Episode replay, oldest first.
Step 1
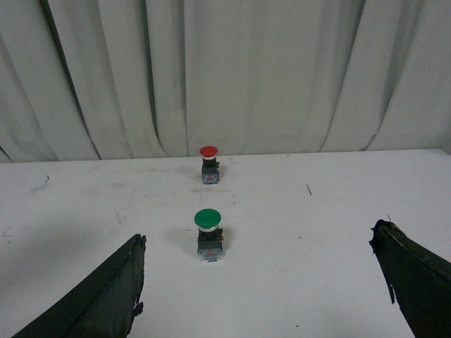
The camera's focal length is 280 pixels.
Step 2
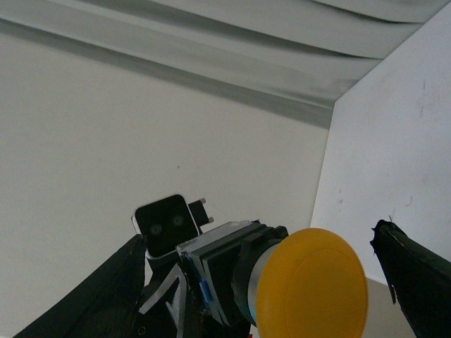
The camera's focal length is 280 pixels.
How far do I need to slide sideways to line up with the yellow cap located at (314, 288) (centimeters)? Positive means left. -1.5
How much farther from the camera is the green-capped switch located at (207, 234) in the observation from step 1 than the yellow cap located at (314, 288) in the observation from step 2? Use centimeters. 31.4
